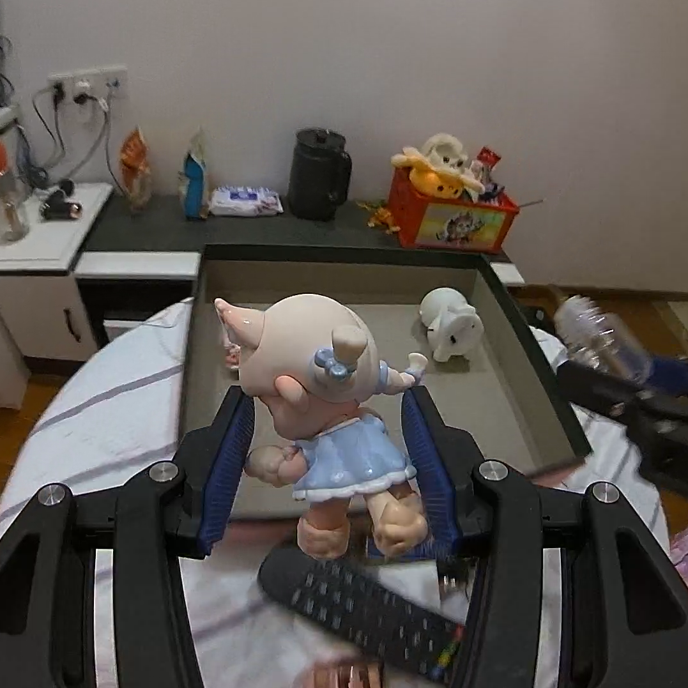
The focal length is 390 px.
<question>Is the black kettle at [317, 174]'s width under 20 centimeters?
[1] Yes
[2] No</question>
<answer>1</answer>
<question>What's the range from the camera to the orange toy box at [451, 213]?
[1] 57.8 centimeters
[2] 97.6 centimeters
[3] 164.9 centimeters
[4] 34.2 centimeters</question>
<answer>2</answer>
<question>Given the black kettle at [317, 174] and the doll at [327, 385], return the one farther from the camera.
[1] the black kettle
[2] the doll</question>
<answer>1</answer>
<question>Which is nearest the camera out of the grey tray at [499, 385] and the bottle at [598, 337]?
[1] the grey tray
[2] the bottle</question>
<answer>2</answer>
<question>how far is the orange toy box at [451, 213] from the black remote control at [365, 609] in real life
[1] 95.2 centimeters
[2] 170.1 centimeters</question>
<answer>1</answer>
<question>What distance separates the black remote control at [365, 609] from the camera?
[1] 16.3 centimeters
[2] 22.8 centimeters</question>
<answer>1</answer>
